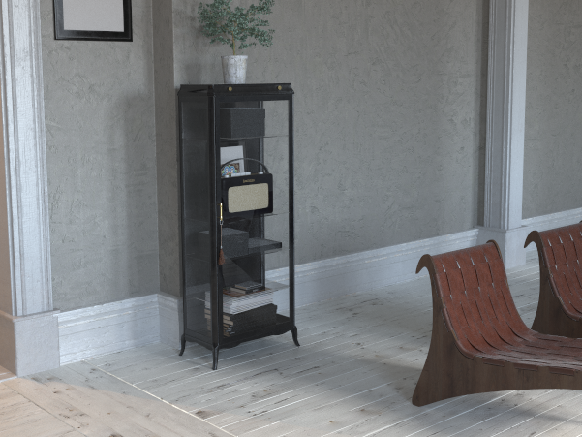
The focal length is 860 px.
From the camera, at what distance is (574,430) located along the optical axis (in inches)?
146

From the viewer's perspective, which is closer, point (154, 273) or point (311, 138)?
point (154, 273)

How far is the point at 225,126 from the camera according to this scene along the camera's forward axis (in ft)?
14.2

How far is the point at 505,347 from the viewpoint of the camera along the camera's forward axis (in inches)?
151

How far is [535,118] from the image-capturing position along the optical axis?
7.31m

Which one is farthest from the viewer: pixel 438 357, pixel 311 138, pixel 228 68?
pixel 311 138

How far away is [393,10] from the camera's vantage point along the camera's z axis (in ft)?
19.6

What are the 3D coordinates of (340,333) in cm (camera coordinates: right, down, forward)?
(29, 68, 508)

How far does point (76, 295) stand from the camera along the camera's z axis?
15.0 feet

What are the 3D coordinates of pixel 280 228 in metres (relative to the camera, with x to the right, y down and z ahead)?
(-0.06, 0.05, 4.66)

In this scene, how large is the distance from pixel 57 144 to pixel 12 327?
3.14 ft

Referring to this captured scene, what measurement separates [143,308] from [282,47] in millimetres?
1822

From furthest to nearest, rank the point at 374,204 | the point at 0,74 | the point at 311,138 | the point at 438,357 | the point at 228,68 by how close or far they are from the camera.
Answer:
the point at 374,204, the point at 311,138, the point at 228,68, the point at 0,74, the point at 438,357

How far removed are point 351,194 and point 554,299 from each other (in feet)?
6.15

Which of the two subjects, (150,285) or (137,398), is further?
(150,285)

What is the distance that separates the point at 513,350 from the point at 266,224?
1.45 meters

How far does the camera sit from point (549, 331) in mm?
4405

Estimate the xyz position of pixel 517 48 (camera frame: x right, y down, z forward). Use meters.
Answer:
(1.71, -1.28, 6.52)

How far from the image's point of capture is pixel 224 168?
434cm

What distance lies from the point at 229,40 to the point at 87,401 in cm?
196

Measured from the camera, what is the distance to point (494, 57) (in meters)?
6.60

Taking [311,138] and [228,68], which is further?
[311,138]

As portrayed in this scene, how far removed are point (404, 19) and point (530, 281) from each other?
6.90ft
